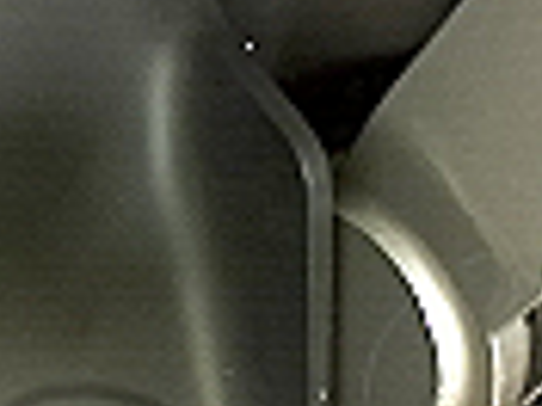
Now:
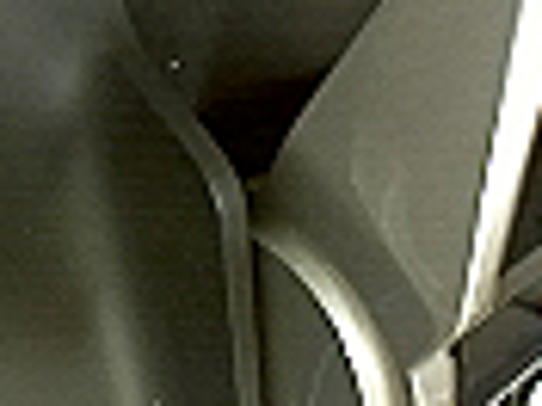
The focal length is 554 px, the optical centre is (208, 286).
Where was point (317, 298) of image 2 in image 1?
[397, 265]
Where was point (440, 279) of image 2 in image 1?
[525, 242]
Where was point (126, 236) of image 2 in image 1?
[209, 208]
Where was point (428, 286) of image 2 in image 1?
[511, 249]
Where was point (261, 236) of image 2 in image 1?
[343, 210]
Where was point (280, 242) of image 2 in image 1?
[360, 214]
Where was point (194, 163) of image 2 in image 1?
[283, 136]
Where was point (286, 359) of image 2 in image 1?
[359, 328]
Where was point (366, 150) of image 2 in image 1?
[454, 122]
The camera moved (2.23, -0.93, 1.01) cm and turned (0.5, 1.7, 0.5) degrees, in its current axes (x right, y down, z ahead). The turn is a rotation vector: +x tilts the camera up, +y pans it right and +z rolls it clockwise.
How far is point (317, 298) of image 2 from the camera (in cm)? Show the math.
Same point in image 1: (397, 265)
Lens distortion: small
Without the rotation = (397, 265) rotated by (-0.5, -1.7, -0.5) degrees = (379, 268)
Shift in x = 379 − 317 = 62 px
Pixels from centre = 379 − 208 = 171 px
Depth = (focal length × move right − pixels from centre × move ahead) / shift = (554 × 2.23 − 171 × 1.01) / 62 = (1235.42 − 172.71) / 62 = 1062.71 / 62 = 17.1 cm
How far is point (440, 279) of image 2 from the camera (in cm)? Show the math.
Same point in image 1: (525, 242)
Lens distortion: small
Without the rotation = (525, 242) rotated by (-0.5, -1.7, -0.5) degrees = (503, 245)
Shift in x = 503 − 440 = 63 px
Pixels from centre = 503 − 208 = 295 px
Depth = (focal length × move right − pixels from centre × move ahead) / shift = (554 × 2.23 − 295 × 1.01) / 63 = (1235.42 − 297.95) / 63 = 937.47 / 63 = 14.9 cm
